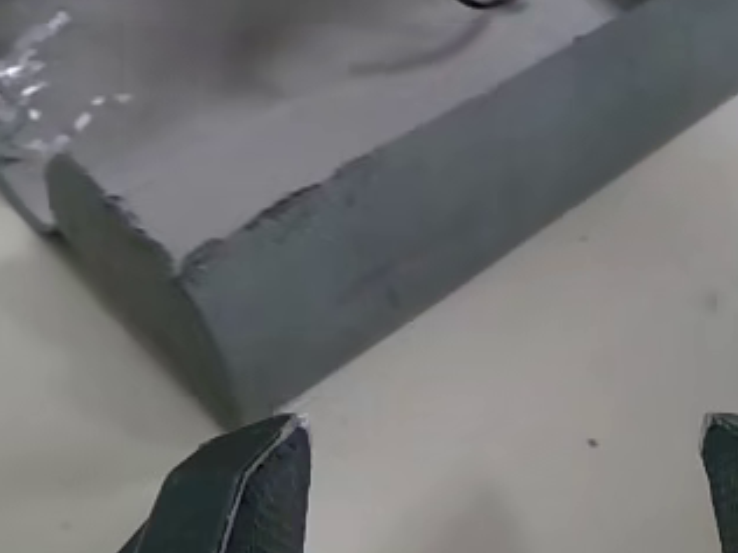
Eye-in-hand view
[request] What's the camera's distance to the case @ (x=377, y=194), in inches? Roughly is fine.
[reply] 6 in
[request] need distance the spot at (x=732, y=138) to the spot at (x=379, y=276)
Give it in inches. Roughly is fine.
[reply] 4 in
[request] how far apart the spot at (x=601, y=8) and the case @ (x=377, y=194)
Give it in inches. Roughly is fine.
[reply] 4 in
